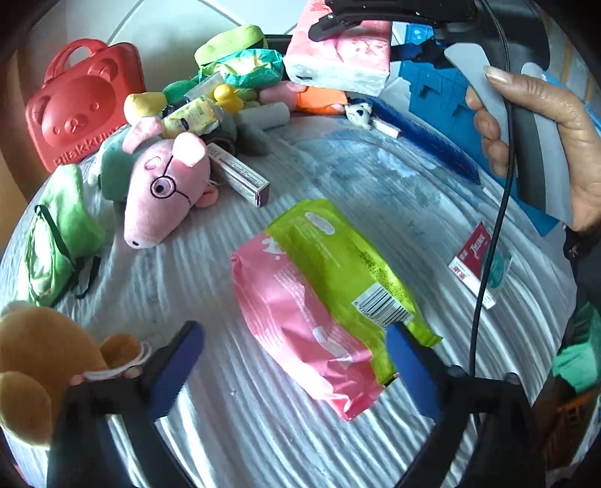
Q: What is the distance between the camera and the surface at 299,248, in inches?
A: 6.6 in
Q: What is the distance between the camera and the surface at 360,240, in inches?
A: 6.8 in
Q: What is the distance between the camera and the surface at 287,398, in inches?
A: 5.6 in
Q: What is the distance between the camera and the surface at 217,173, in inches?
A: 9.6 in
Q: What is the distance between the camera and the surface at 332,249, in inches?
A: 6.6 in
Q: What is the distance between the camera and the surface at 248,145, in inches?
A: 11.6 in
